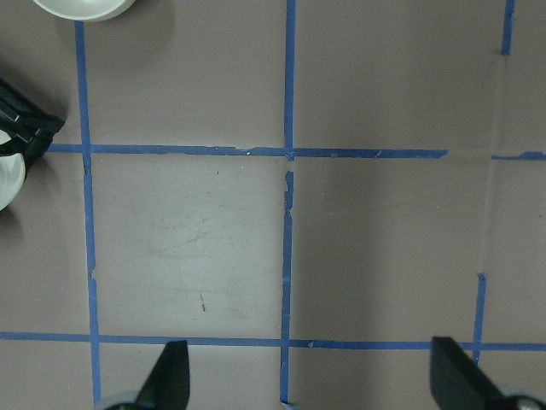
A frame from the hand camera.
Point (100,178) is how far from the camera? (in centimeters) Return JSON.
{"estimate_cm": 47.1}
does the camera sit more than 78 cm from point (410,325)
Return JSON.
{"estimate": false}
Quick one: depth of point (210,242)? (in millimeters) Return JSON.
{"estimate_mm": 482}
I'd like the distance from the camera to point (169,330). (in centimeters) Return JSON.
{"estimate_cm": 49.9}
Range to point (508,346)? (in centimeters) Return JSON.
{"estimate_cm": 49.6}
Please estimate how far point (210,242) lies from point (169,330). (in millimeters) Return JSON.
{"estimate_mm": 127}
